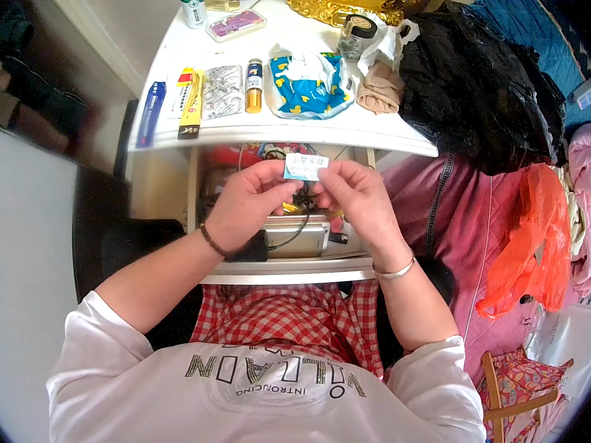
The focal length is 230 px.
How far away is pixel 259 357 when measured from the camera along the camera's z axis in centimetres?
22.8

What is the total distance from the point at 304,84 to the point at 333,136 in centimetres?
7.8

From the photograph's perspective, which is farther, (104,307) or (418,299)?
(418,299)

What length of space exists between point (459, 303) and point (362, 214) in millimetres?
299

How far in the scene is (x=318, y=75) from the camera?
238mm

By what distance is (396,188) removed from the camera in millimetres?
490

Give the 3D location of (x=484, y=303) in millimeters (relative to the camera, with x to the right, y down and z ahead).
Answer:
(262, 111, 217)

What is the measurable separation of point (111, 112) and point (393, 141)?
3.020ft

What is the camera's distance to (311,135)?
0.909 feet

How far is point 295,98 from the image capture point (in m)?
0.23

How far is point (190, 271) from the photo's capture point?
22.9 cm

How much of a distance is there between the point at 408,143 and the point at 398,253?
0.16 meters

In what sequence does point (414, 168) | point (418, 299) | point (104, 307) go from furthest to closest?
point (414, 168), point (418, 299), point (104, 307)

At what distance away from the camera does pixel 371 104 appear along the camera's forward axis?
270 millimetres

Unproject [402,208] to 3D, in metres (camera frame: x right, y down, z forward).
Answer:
(0.239, -0.028, 0.468)

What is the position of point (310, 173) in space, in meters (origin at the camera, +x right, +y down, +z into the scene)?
(0.019, -0.057, 0.271)

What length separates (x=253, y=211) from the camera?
23.3 cm

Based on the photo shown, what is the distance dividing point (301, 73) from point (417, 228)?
1.199 ft

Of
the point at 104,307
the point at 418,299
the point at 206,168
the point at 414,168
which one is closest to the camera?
the point at 104,307

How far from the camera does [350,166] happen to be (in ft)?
0.86

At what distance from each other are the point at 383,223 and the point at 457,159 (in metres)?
0.26

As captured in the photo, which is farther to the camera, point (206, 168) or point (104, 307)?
point (206, 168)
